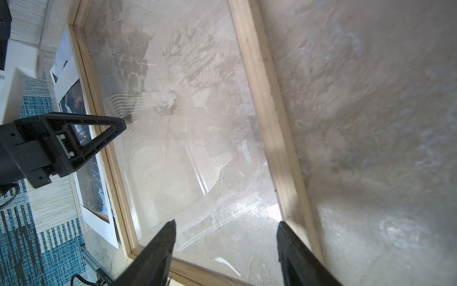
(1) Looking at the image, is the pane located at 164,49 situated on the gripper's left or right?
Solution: Left.
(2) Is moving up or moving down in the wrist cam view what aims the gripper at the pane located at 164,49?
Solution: Up.
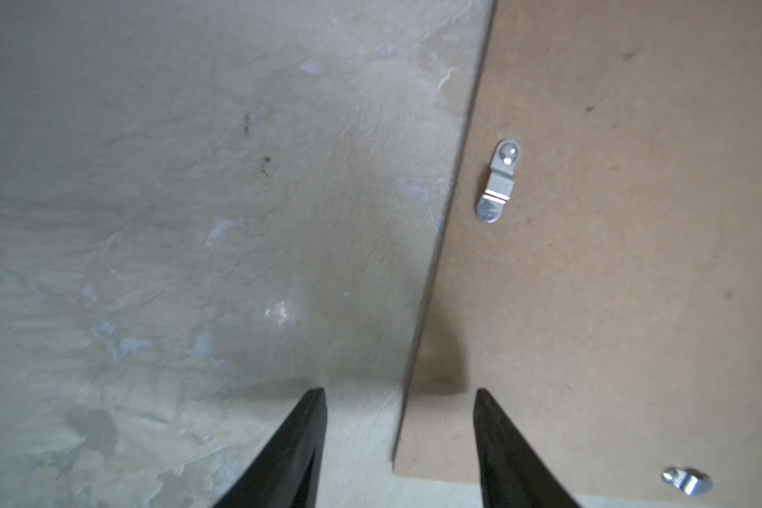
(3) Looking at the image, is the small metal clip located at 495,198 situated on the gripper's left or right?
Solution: Right.
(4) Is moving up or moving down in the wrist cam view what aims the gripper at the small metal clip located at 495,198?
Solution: Up.
